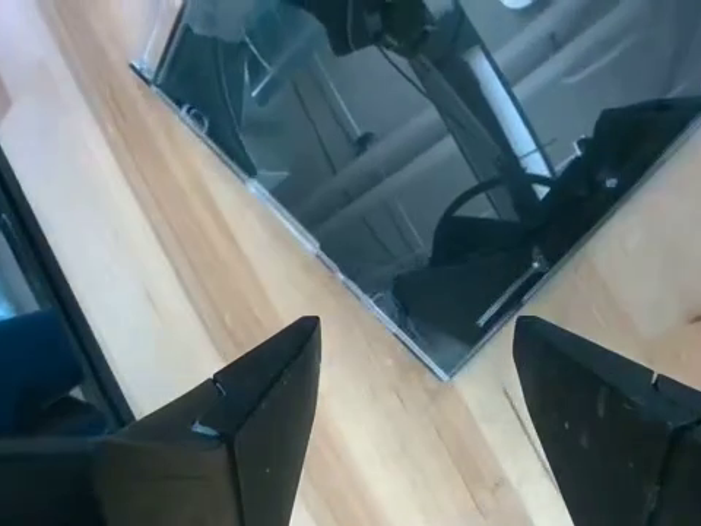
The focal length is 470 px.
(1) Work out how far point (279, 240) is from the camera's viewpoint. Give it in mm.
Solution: about 150 mm
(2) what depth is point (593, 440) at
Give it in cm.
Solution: about 7.6 cm
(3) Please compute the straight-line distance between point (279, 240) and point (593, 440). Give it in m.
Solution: about 0.103 m
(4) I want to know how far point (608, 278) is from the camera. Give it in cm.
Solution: about 9.9 cm
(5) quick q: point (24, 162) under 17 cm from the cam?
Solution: nope
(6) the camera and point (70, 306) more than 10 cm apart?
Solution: yep
